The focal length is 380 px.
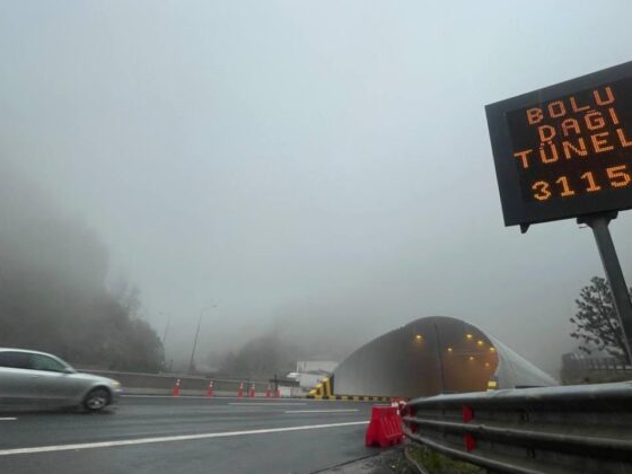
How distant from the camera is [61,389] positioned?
9.57 metres

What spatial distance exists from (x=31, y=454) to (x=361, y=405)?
919 inches

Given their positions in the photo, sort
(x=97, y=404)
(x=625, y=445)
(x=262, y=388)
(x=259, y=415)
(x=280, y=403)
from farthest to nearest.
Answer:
(x=262, y=388), (x=280, y=403), (x=259, y=415), (x=97, y=404), (x=625, y=445)

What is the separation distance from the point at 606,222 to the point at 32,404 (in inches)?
483

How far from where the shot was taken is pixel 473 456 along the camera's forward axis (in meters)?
3.44

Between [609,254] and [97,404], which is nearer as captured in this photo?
[609,254]

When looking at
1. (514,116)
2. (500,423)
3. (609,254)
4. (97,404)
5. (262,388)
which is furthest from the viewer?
(262,388)

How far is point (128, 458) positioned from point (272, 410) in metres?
11.0

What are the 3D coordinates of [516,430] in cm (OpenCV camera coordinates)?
(143, 138, 269)

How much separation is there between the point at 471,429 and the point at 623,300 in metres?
3.37

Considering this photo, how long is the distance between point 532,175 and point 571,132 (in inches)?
38.8

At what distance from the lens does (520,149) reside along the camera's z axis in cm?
673

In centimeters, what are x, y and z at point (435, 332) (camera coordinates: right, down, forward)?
(1354, 1082, 4309)

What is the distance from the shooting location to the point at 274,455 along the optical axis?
254 inches

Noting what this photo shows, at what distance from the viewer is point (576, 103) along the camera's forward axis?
6565mm

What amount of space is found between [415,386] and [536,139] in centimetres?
4442

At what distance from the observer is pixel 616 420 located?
1.89 meters

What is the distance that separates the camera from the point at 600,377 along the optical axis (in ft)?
177

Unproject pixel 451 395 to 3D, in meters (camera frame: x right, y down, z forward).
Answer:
(1.66, 1.94, 4.63)

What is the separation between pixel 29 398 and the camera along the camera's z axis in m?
9.10

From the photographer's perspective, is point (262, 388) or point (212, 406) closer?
point (212, 406)

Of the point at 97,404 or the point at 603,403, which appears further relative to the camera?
the point at 97,404

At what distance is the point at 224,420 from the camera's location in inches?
421
